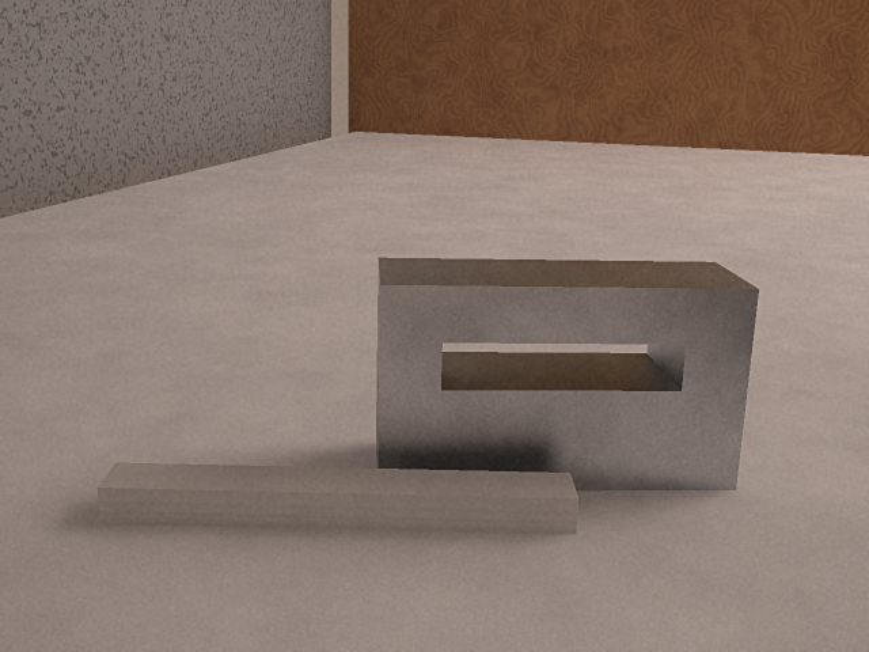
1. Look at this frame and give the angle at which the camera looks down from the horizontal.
15 deg
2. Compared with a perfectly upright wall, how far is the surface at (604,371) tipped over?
90 deg
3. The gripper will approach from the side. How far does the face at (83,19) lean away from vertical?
0 deg
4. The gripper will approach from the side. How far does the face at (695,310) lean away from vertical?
0 deg
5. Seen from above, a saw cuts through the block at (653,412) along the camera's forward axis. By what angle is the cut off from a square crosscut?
4 deg
